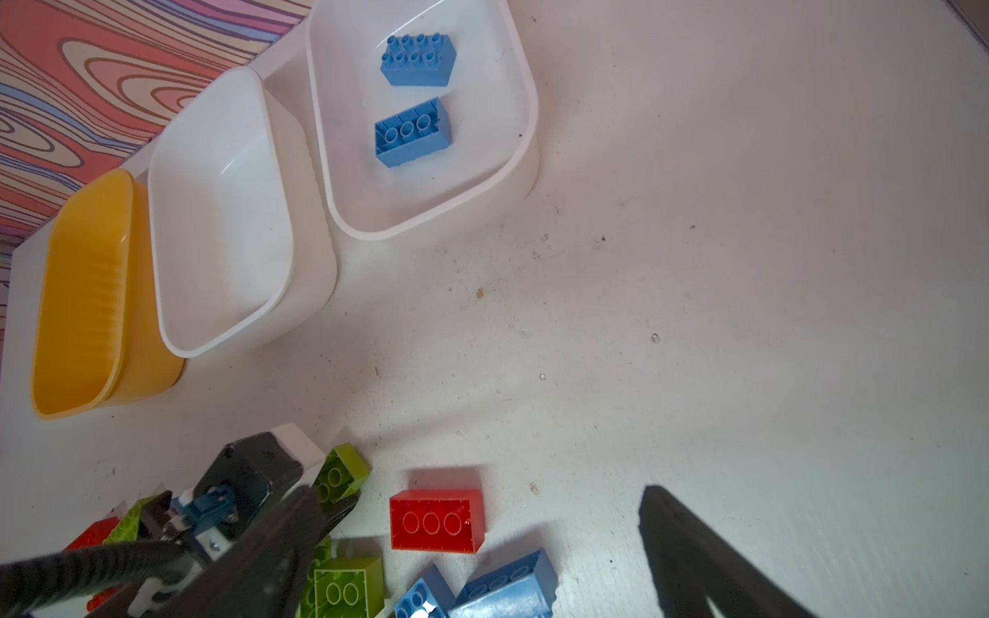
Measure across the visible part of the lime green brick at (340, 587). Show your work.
Real size: about 5.4 cm
Edges: (315, 588), (383, 587)
Size in the image = sqrt((383 - 315)^2 + (588 - 587)^2) = 68 px
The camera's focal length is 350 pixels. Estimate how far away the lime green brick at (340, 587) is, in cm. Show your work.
Distance from the camera = focal length * real size / size in the image = 350 * 5.4 / 68 = 27.8 cm
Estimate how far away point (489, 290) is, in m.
0.272
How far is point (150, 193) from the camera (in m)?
0.348
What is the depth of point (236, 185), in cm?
40.1
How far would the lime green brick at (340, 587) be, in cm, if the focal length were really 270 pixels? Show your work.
Distance from the camera = focal length * real size / size in the image = 270 * 5.4 / 68 = 21.4 cm
